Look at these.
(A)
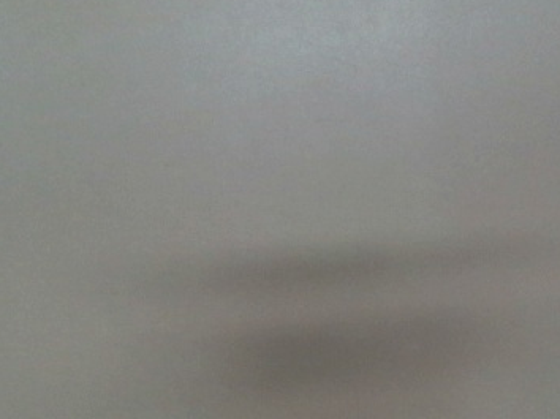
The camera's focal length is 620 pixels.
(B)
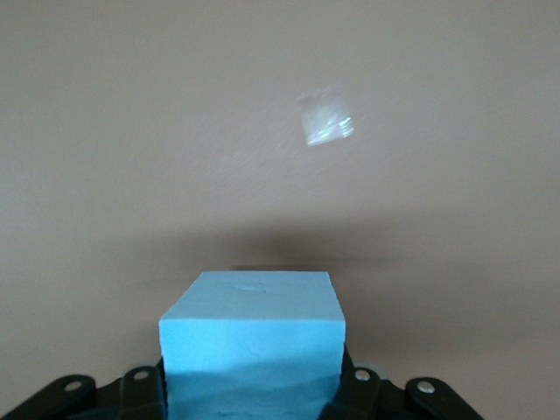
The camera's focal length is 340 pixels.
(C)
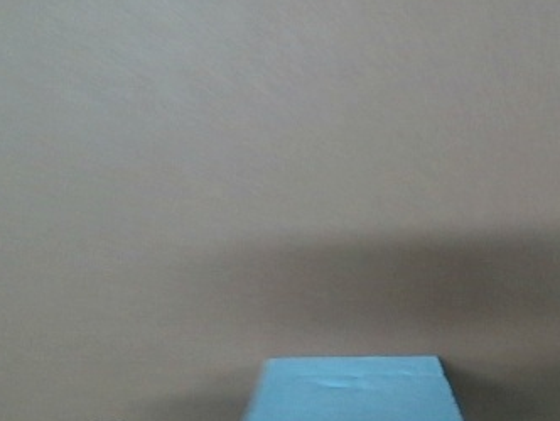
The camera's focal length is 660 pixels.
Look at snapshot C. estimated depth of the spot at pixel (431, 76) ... 9 inches
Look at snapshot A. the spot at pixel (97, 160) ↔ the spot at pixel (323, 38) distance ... 9 inches
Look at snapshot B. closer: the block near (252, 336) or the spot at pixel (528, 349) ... the block near (252, 336)
